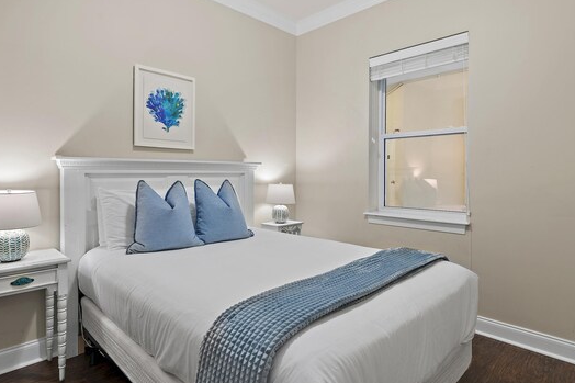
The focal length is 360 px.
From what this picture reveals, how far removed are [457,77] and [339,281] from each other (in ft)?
7.74

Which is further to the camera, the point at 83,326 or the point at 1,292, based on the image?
the point at 83,326

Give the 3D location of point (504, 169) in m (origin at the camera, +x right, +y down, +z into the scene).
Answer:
(1.58, -0.16, 2.73)

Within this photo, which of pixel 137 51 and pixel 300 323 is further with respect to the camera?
pixel 137 51

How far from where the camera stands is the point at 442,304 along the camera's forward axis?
1631 mm

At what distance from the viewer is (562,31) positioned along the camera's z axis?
246 centimetres

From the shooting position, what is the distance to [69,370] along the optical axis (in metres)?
2.14

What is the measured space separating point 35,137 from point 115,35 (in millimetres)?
963

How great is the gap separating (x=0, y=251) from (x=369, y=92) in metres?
3.15

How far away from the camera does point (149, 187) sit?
247 centimetres

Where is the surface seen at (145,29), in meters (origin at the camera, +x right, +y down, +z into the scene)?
(-1.13, -1.29, 2.79)

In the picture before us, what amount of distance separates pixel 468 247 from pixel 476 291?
39.9 inches

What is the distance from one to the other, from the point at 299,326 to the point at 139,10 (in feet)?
8.90

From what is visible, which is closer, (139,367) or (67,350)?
(139,367)

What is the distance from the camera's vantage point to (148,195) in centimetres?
232

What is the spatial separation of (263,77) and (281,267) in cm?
246

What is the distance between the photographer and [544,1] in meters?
2.52

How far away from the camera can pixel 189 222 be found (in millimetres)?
2404

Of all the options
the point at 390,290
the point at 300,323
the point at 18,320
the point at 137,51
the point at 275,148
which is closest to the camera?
the point at 300,323

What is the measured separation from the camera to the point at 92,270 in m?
2.10

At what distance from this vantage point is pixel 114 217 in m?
2.31

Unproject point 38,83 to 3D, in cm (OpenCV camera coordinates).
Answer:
(-161, -70, 223)

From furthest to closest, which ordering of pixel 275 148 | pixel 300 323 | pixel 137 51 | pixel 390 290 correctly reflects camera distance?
pixel 275 148 → pixel 137 51 → pixel 390 290 → pixel 300 323
